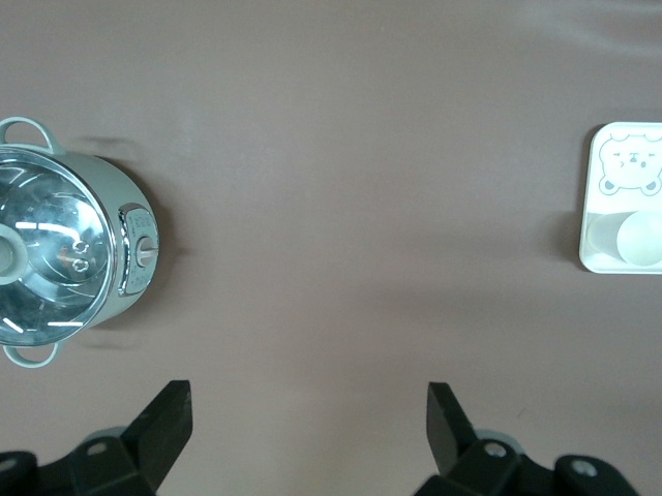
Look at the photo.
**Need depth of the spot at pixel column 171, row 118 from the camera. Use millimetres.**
579

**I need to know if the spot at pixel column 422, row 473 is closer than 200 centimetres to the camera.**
yes

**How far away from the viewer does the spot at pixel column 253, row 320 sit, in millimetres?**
624

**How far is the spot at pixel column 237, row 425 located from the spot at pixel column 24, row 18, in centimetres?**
67.6

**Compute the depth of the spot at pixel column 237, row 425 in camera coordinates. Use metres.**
0.650

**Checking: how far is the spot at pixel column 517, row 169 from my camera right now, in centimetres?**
59.0

